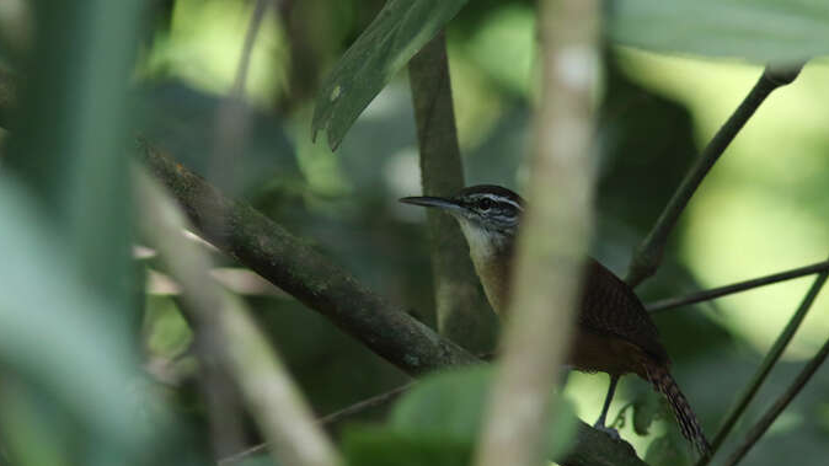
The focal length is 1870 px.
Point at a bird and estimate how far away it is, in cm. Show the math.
Pixel: (597, 312)
Endpoints: (407, 197), (707, 443)
Size in pixels = √((707 - 407)² + (443 - 197)²) = 388 px
True size ≈ 15.3 cm
Depth = focal length × true size / size in pixels = 1870 × 15.3 / 388 = 73.7 cm
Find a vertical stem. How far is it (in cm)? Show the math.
Pixel: (445, 182)
Endpoints: (426, 44), (468, 349)
Size in pixels = √((468 - 426)² + (349 - 44)²) = 308 px
True size ≈ 9.6 cm
Depth = focal length × true size / size in pixels = 1870 × 9.6 / 308 = 58.3 cm
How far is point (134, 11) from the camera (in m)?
0.246
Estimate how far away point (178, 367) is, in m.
0.621
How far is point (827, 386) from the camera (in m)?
0.683
